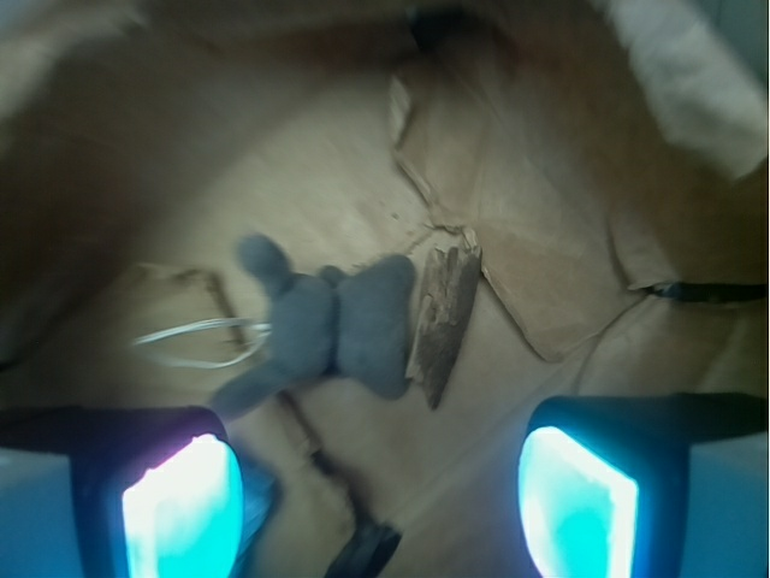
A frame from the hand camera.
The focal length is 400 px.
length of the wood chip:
7.6 centimetres
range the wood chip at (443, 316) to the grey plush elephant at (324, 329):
5.1 centimetres
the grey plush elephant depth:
14.4 centimetres
